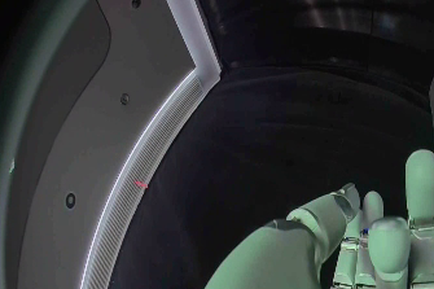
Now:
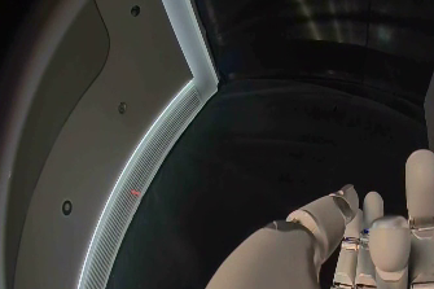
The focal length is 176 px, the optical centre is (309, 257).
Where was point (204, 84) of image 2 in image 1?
[206, 74]
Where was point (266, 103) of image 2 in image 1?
[269, 90]
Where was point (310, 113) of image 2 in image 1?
[314, 100]
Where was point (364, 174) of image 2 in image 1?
[369, 160]
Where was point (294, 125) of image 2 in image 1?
[299, 112]
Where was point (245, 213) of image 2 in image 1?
[251, 199]
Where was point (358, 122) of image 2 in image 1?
[362, 109]
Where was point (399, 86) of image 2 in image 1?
[404, 73]
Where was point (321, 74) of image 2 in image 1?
[325, 61]
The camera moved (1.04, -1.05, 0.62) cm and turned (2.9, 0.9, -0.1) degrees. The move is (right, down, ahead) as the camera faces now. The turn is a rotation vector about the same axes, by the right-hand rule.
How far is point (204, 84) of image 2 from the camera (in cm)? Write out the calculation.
Same point in image 1: (206, 74)
Lens distortion: too large to triangulate
Estimated depth ≈ 96.5 cm
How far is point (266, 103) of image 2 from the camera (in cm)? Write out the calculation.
Same point in image 1: (269, 90)
Lens distortion: too large to triangulate
Estimated depth ≈ 88.5 cm
